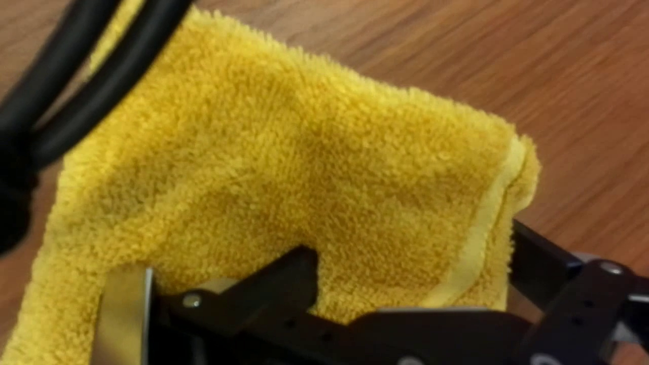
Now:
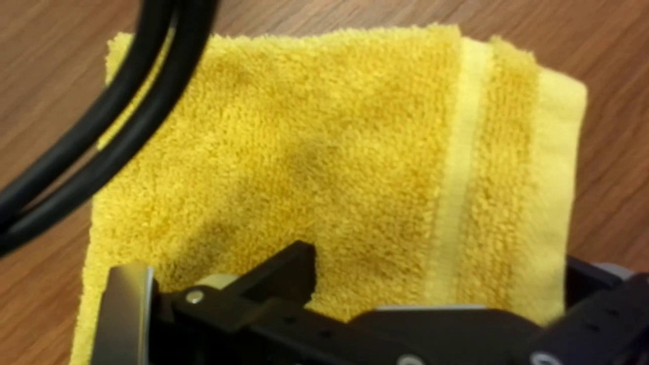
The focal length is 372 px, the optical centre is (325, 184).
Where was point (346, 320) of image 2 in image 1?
on the gripper
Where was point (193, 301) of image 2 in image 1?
on the gripper
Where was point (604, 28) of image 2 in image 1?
out of view
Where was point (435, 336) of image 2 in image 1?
on the gripper
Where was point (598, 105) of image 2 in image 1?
out of view
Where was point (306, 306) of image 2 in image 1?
on the gripper
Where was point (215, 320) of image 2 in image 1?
on the gripper
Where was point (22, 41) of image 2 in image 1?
out of view
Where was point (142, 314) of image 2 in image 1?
on the gripper
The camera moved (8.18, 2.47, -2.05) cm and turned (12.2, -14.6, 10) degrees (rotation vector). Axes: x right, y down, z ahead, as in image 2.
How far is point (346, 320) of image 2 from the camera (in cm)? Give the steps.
Same point in image 1: it moves with the camera, so can't triangulate
Estimated depth ~ 8.3 cm
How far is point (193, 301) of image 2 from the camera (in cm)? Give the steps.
Same point in image 1: it moves with the camera, so can't triangulate
Estimated depth ~ 9.7 cm
